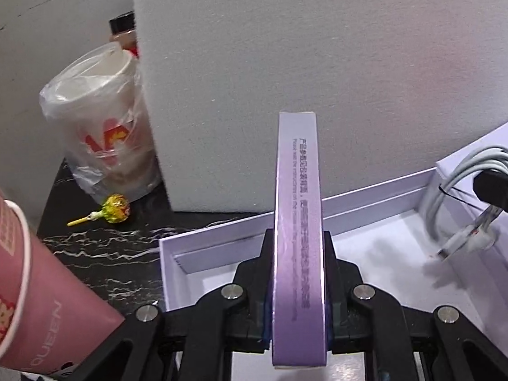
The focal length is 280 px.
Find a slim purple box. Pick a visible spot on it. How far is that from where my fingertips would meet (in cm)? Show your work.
Where the fingertips would meet: at (294, 239), depth: about 13.1 cm
Slim purple box: at (297, 303), depth: about 6.9 cm
Ahead = object depth - fingertip depth = 6.9 - 13.1 = -6.2 cm
Right of the fingertips: about 0.1 cm
Down from the fingertips: about 0.2 cm
Total distance = sqrt(ahead^2 + right^2 + down^2) = sqrt((-6.2)^2 + 0.1^2 + 0.2^2) = 6.2 cm
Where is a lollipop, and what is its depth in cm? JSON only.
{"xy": [114, 211], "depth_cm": 20.9}
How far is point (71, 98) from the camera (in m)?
0.150
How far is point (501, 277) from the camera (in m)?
0.149
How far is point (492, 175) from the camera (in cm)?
11.4
